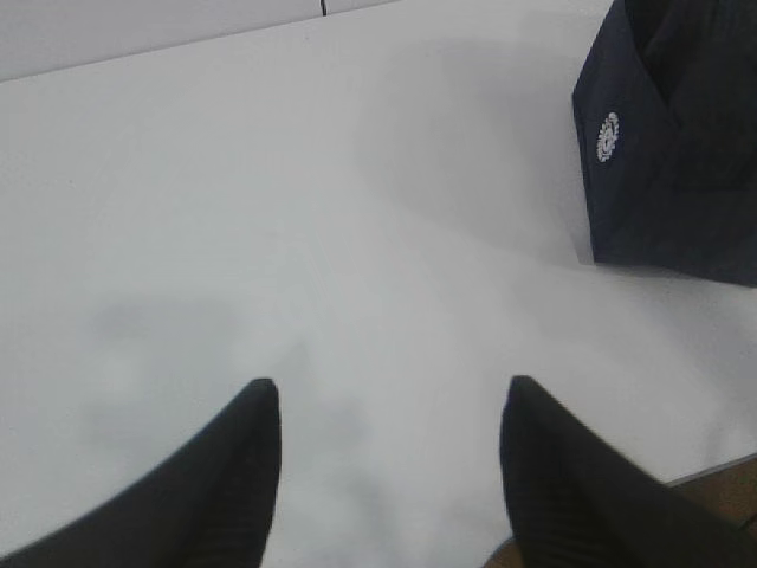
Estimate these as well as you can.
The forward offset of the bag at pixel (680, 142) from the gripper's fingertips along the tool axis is 24.4 centimetres.
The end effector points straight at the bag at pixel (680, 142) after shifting 17.2 centimetres to the right and 1.6 centimetres up.
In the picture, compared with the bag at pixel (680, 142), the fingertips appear lower.
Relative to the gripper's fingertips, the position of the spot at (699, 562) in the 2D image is lower.
